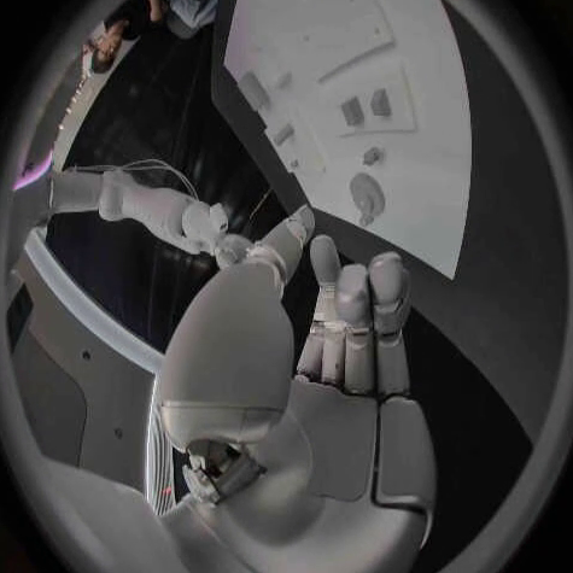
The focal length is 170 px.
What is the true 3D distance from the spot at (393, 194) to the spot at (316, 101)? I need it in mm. Estimated: 144 mm.
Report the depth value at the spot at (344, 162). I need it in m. The spot at (344, 162) sits about 0.220 m away.
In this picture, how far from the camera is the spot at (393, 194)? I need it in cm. Roughly 17.6 cm.
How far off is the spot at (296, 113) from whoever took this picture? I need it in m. Depth: 0.219 m.
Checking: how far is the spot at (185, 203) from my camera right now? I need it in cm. 26.5 cm, roughly.
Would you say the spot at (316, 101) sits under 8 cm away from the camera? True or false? False
